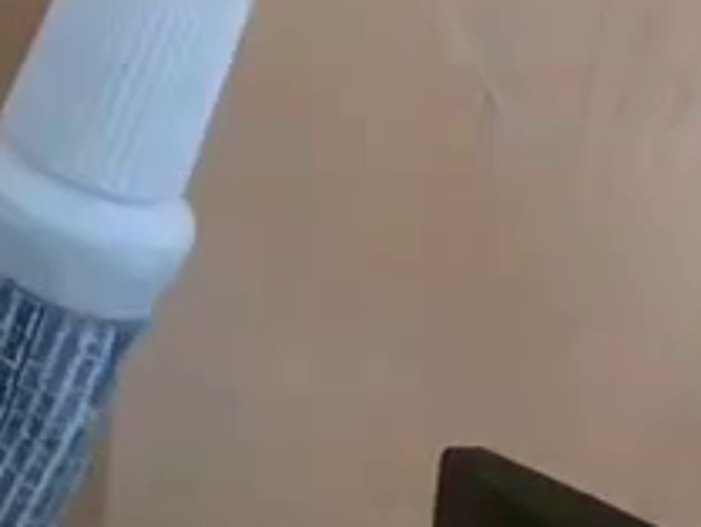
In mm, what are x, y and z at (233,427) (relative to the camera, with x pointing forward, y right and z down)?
(124, -14, 19)

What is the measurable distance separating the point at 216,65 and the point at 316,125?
0.077 feet

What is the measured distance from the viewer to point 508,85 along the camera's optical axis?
11.8 centimetres

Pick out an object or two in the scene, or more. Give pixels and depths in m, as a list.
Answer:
- small white squeeze tube [35,364]: 0.091 m

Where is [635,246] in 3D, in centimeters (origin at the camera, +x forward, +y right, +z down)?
(13.2, 3.0, -0.2)

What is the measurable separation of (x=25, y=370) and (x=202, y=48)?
3.1 centimetres

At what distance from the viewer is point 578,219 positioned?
0.128 metres

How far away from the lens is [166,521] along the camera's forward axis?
0.127 m

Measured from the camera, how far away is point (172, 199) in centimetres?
9.3

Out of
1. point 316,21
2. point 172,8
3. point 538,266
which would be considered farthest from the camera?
point 538,266

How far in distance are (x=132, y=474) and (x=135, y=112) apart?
52mm

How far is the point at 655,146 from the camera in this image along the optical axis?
0.127 meters

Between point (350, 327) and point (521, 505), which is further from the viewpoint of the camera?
point (350, 327)

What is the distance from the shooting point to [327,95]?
0.365 ft

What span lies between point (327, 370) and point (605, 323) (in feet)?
0.108

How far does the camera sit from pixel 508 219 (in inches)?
4.90

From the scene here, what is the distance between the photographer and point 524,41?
0.117 metres

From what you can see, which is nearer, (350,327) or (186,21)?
(186,21)
